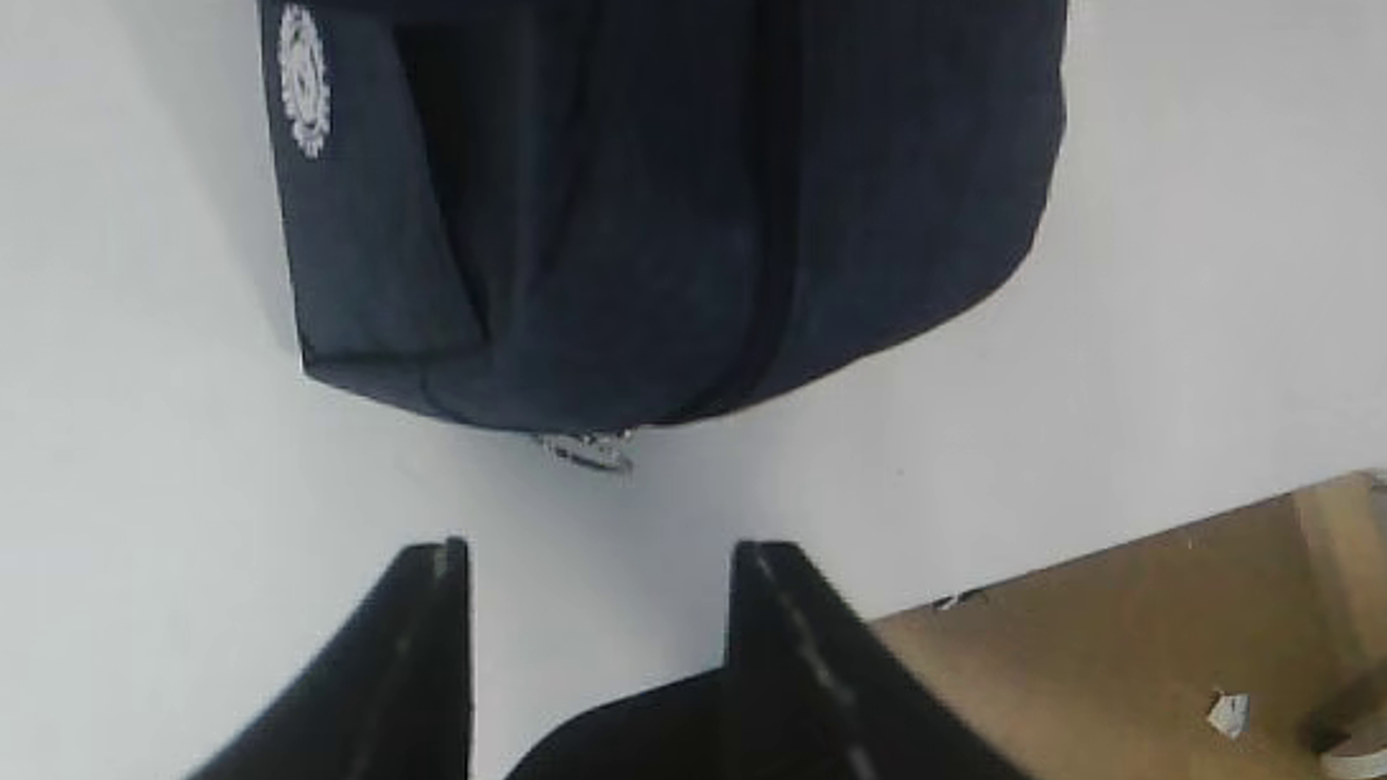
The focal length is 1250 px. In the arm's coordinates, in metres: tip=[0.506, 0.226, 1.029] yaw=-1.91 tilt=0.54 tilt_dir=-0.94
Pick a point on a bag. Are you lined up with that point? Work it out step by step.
Bag: at (666, 34)
Where the gripper would land: (309, 470)
Gap right in the image ≈ 0.030 m
Gap up in the image ≈ 0.077 m
Image right, in the arm's axes = (cos(yaw), sin(yaw)) = (cos(-1.91), sin(-1.91)) = (-0.333, -0.943)
Image up, in the arm's axes = (-sin(yaw), cos(yaw)) = (0.943, -0.333)
Move = gap right · image right + gap up · image up = 0.030 · (-0.333, -0.943) + 0.077 · (0.943, -0.333) = (0.063, -0.054) m
Goal = tip + move = (0.506, 0.226) + (0.063, -0.054) = (0.569, 0.172) m
Length of the move = √(0.063² + (-0.054)²) = 0.083 m
Lined up (within 0.02 m)? 0.083 ≥ 0.02, so no
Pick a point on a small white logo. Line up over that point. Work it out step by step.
Small white logo: at (306, 80)
Where the gripper would land: (309, 470)
Gap right in the image ≈ -0.010 m
Gap up in the image ≈ 0.099 m
Image right, in the arm's axes = (cos(yaw), sin(yaw)) = (cos(-1.91), sin(-1.91)) = (-0.333, -0.943)
Image up, in the arm's axes = (-sin(yaw), cos(yaw)) = (0.943, -0.333)
Move = gap right · image right + gap up · image up = -0.010 · (-0.333, -0.943) + 0.099 · (0.943, -0.333) = (0.097, -0.024) m
Goal = tip + move = (0.506, 0.226) + (0.097, -0.024) = (0.603, 0.202) m
Length of the move = √(0.097² + (-0.024)²) = 0.100 m
Lined up to begin with (within 0.02 m)? 0.100 ≥ 0.02, so no
